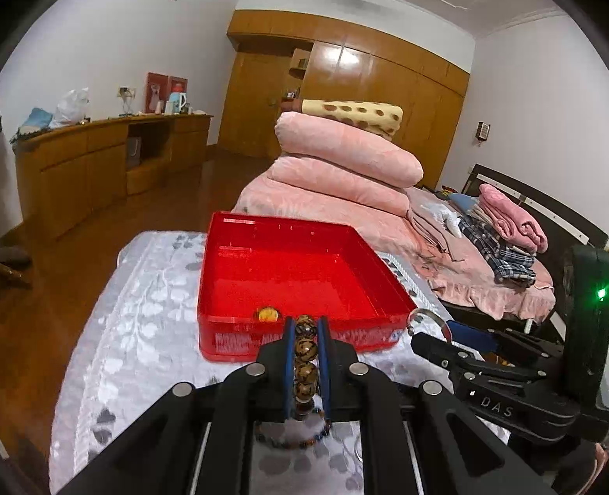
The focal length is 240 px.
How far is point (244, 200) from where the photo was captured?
0.815 meters

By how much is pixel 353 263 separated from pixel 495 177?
2528mm

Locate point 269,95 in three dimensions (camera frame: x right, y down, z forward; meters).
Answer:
(-0.539, -2.361, 3.164)

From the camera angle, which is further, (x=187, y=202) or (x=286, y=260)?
(x=187, y=202)

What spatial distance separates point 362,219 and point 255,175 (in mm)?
2068

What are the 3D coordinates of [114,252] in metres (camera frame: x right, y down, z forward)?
(-1.006, 0.011, 0.976)

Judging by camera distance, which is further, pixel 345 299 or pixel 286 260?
pixel 286 260

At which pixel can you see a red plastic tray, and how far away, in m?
[231, 264], 0.365 m

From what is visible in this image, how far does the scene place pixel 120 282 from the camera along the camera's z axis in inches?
10.21

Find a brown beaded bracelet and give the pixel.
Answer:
[305, 346]

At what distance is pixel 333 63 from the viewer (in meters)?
2.528

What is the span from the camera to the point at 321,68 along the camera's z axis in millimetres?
2577

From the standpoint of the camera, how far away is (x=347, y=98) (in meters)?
2.774

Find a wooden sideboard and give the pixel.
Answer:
(91, 163)

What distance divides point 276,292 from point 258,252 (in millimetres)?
102

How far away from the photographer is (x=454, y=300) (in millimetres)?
873

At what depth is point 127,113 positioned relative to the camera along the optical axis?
1426mm

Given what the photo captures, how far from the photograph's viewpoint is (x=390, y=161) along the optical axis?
2.948 feet

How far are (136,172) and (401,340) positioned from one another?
194.7 cm

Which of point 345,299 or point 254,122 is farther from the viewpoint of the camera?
point 254,122
